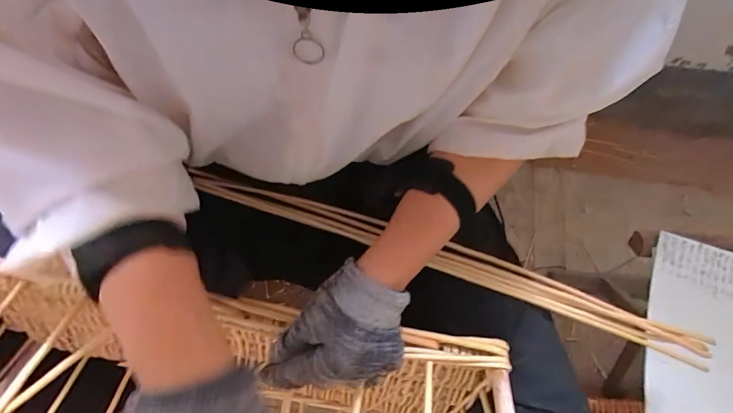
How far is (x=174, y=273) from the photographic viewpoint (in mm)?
231

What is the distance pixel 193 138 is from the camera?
0.301m

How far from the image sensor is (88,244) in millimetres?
223

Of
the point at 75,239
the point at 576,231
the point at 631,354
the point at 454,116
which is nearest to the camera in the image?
the point at 75,239

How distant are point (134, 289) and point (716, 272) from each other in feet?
2.161

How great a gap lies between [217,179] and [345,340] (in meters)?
0.237

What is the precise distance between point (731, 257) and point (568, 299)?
29.5 cm

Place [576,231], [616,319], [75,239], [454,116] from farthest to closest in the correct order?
[576,231], [616,319], [454,116], [75,239]

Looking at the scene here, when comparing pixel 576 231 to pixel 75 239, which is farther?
pixel 576 231

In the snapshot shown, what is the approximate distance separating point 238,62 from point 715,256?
2.025ft

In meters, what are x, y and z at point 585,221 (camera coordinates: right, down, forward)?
(0.492, 0.033, 0.842)

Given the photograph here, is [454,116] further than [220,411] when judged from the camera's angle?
Yes

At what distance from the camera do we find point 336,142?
29.6cm

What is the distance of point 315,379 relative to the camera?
28.4cm

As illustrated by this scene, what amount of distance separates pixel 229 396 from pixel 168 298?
6.8cm

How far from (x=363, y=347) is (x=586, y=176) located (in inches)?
31.94

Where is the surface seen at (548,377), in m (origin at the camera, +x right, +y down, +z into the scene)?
(0.165, 0.155, 0.338)

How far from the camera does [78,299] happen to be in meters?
0.311

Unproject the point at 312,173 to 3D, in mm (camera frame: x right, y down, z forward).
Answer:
(-47, -29, 328)

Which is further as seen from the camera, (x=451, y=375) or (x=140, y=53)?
(x=451, y=375)

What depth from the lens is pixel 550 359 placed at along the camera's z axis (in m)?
0.349

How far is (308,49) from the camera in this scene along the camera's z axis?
0.243m

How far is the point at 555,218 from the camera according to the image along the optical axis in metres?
0.822
